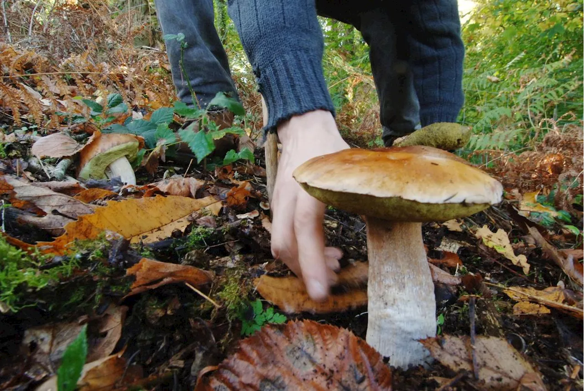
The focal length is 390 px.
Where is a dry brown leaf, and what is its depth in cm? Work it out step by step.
Location: (131, 220)
Edges: (37, 244), (215, 201)
Apparent span = sqrt((215 - 37)^2 + (244 - 201)^2) = 183 px
True span: about 15.6 cm
Distance from the camera = focal length * true span / apparent span = 390 * 15.6 / 183 = 33.2 cm
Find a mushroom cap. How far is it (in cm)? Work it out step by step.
Location: (399, 184)
Edges: (294, 175), (501, 191)
Apparent span = sqrt((501 - 294)^2 + (191 - 175)^2) = 208 px
True span: about 12.6 cm
Distance from the camera = focal length * true span / apparent span = 390 * 12.6 / 208 = 23.6 cm
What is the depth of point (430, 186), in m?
0.225
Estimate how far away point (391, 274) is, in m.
0.288
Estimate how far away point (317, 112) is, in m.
0.353
